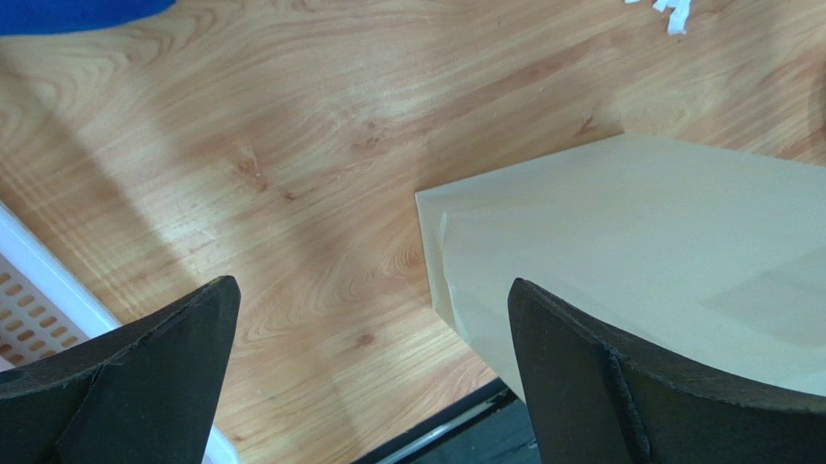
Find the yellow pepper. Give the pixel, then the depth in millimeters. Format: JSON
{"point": null, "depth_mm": null}
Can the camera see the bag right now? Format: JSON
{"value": true}
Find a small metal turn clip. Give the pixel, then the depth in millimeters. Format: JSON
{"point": null, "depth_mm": null}
